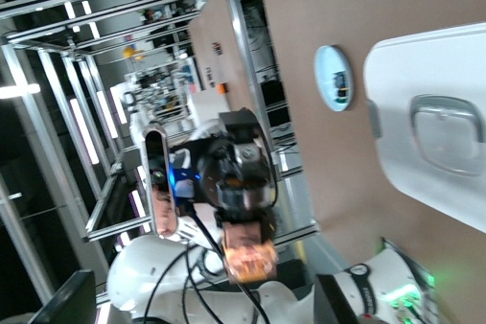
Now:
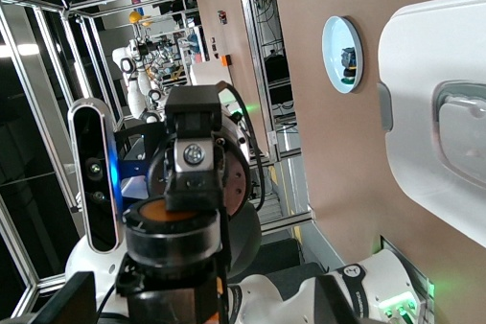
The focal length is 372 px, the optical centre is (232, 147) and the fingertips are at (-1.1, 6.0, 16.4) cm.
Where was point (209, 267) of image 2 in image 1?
[263, 214]
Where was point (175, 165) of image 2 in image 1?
[237, 159]
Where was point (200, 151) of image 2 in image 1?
[252, 150]
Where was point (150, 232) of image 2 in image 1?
[233, 190]
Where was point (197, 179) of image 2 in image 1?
[252, 166]
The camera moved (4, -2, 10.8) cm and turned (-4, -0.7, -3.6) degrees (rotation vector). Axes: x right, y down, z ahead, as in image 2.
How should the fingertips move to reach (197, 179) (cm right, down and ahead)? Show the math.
Same point in image 1: (252, 166)
Lens distortion: small
Without the rotation = (252, 166) rotated by (4, 0.7, 3.6) degrees = (256, 141)
Shift in x = 256 - 197 = 59 px
Pixels from centre = 256 - 232 = 24 px
Depth = (focal length * move right - pixels from centre * move ahead) / shift = (372 * 4 - 24 * 10.8) / 59 = (1488 - 259.2) / 59 = 1228.8 / 59 = 20.8 cm
Right of the camera = (x - centre x) * depth / focal length = (197 - 232) * 20.8 / 372 = -2.0 cm
Down from the camera = (y - centre y) * depth / focal length = (179 - 147) * 20.8 / 372 = 1.8 cm
From the fingertips = (right, down, depth) - fingertips = (-2.0, 1.8, 20.8) - (-1.1, 6.0, 16.4) = (-0.9, -4.2, 4.4) cm
Between the fingers? no
